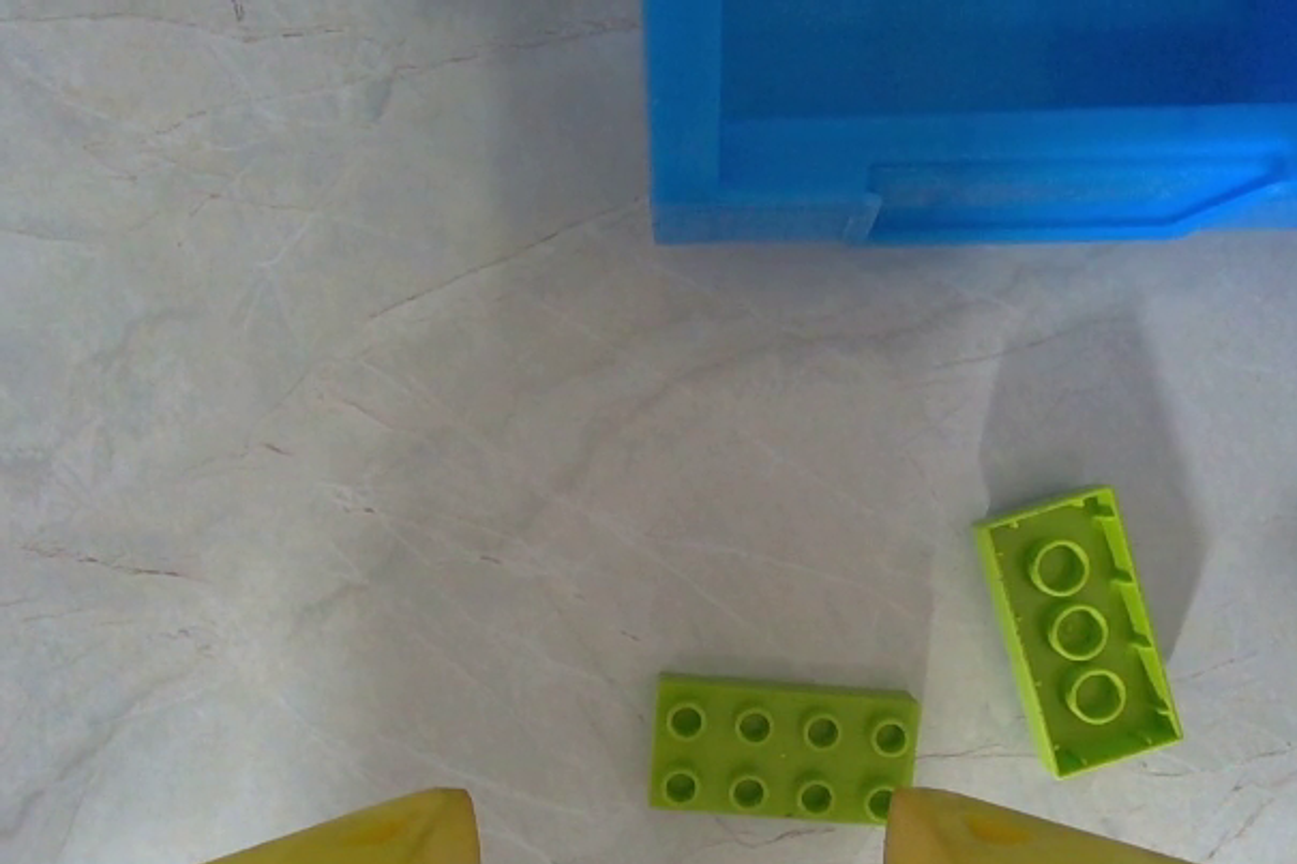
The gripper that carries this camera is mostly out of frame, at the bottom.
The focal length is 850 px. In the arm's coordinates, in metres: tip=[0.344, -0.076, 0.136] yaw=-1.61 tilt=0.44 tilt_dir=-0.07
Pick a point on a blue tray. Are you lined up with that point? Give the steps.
Blue tray: pixel (1107, 155)
Where the gripper would land: (669, 652)
Gap right in the image: about 0.078 m
Gap up in the image: about 0.098 m
Image right, in the arm's axes = (cos(yaw), sin(yaw)) = (cos(-1.61), sin(-1.61)) = (-0.039, -0.999)
Image up, in the arm's axes = (-sin(yaw), cos(yaw)) = (0.999, -0.039)
Move = gap right * image right + gap up * image up = 0.078 * (-0.039, -0.999) + 0.098 * (0.999, -0.039) = (0.095, -0.082) m
New position = tip + move = (0.344, -0.076) + (0.095, -0.082) = (0.439, -0.158) m
Length of the move = sqrt(0.095^2 + (-0.082)^2) = 0.125 m
Lined up (within 0.02 m)? 0.125 >= 0.02, so no
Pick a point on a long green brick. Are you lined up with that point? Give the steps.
Long green brick: pixel (740, 749)
Where the gripper would land: (669, 652)
Gap right in the image: about 0.017 m
Gap up in the image: about -0.021 m
Image right, in the arm's axes = (cos(yaw), sin(yaw)) = (cos(-1.61), sin(-1.61)) = (-0.039, -0.999)
Image up, in the arm's axes = (-sin(yaw), cos(yaw)) = (0.999, -0.039)
Move = gap right * image right + gap up * image up = 0.017 * (-0.039, -0.999) + (-0.021) * (0.999, -0.039) = (-0.022, -0.016) m
New position = tip + move = (0.344, -0.076) + (-0.022, -0.016) = (0.322, -0.092) m
Length of the move = sqrt((-0.022)^2 + (-0.016)^2) = 0.027 m
Lined up (within 0.02 m)? 0.027 >= 0.02, so no
